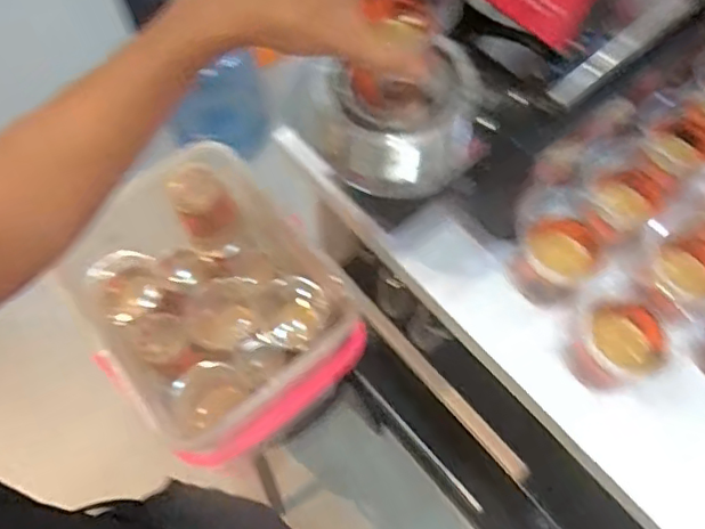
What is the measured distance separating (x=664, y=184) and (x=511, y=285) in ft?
0.588

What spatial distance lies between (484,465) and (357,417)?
0.288 m

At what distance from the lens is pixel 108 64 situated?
40.7 cm

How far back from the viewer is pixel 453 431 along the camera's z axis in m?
1.360

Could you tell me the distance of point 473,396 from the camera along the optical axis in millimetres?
1168

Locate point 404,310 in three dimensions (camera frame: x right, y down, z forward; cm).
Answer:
(8.3, 7.4, 106.1)

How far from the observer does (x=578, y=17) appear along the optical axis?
48.5 cm

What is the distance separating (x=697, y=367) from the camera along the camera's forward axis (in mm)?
643

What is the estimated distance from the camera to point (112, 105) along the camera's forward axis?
410 millimetres

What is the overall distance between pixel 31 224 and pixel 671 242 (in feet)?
1.820

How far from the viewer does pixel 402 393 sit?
4.558 feet

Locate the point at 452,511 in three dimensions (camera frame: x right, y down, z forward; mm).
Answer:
(202, 499, 1339)

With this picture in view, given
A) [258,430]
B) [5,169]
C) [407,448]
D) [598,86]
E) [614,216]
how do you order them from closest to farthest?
[5,169] → [598,86] → [614,216] → [258,430] → [407,448]

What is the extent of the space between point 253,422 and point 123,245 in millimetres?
289

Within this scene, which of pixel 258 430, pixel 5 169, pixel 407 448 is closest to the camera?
pixel 5 169

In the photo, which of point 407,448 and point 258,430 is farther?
point 407,448

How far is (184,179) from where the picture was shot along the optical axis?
0.810 m

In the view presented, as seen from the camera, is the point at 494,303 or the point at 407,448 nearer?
the point at 494,303

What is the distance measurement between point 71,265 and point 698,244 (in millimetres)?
661

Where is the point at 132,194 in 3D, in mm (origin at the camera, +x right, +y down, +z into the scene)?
(-274, -88, 828)

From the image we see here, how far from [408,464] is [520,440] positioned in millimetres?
325

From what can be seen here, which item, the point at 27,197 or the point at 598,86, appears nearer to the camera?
the point at 27,197

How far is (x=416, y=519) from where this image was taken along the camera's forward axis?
4.472 feet
